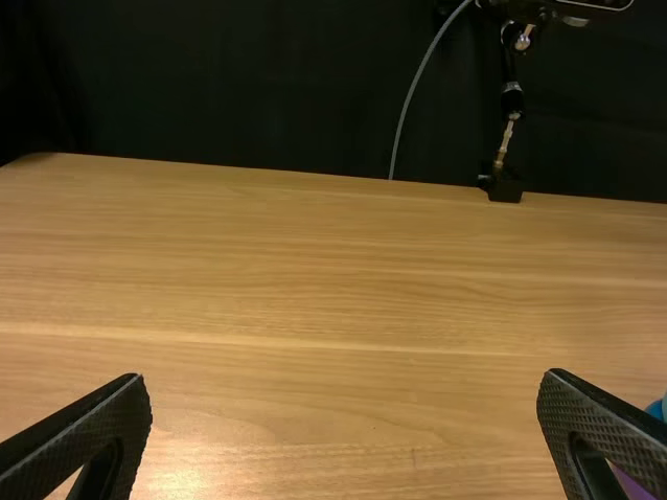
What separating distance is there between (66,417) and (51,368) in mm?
252

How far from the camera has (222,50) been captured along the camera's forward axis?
0.62 m

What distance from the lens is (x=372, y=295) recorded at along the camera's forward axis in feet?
1.22

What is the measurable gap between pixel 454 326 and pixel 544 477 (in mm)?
130

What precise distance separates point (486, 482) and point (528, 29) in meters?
0.47

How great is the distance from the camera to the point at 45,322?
0.30 meters

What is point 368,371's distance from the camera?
293 millimetres

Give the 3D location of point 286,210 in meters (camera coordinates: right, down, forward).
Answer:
(-0.056, -0.048, 0.497)

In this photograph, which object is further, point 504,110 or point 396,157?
point 396,157

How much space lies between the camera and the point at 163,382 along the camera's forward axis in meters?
0.27

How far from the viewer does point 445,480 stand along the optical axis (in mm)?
229

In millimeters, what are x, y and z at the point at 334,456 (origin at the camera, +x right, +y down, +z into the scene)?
(0, 119, 235)

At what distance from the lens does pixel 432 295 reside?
0.38 meters

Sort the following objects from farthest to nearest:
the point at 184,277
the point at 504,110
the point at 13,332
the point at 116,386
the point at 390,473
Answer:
the point at 504,110, the point at 184,277, the point at 13,332, the point at 390,473, the point at 116,386

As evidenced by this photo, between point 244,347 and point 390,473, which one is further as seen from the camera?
point 244,347

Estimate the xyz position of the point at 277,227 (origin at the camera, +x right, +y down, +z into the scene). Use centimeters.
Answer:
(-6.2, -2.5, 45.9)

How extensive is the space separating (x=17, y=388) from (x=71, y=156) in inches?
16.82

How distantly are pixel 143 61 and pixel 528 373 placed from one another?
2.164 feet

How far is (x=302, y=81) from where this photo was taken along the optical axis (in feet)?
2.11

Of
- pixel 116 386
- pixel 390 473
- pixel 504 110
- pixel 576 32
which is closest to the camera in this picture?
pixel 116 386

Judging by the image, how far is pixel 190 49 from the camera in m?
0.61

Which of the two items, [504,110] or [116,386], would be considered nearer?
[116,386]

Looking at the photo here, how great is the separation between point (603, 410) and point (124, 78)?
0.74 meters
